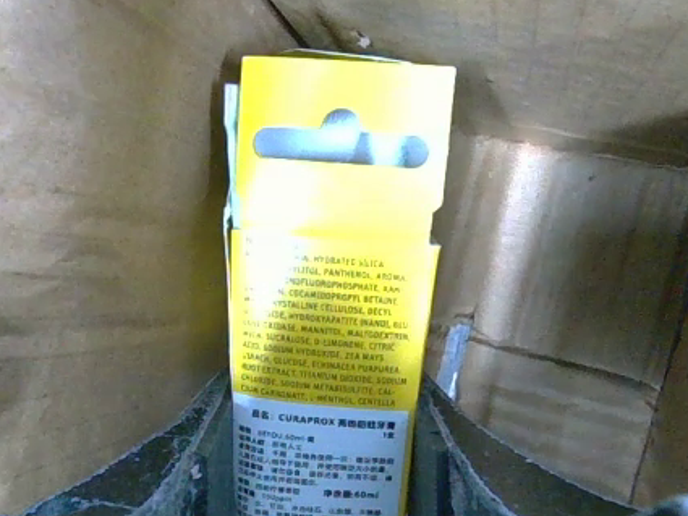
Q: Can you tell me whether point (536, 505) or point (261, 460) is closer to the camera?
A: Point (536, 505).
Q: What distance is point (416, 304) from the camera at? In inches, please.
A: 4.4 inches.
Q: What depth would a depth sensor at the camera report for point (297, 416)? In inches, please.
A: 4.5 inches.
Q: Give the depth of point (421, 101) relative to the camera. In inches, please.
A: 4.2 inches.
Q: What's the camera depth reading for point (279, 494)? In inches, please.
A: 4.6 inches.
Q: Let me know whether point (280, 249) is farther from the camera than 2.9 inches. (Y/N)
A: Y.
